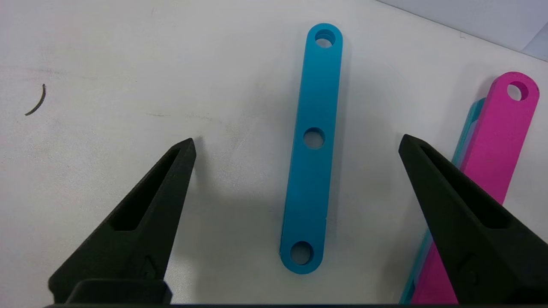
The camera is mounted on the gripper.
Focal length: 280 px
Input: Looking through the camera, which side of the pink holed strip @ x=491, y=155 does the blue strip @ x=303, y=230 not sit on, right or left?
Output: right
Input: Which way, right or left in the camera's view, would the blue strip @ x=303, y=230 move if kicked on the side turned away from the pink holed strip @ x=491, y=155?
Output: right
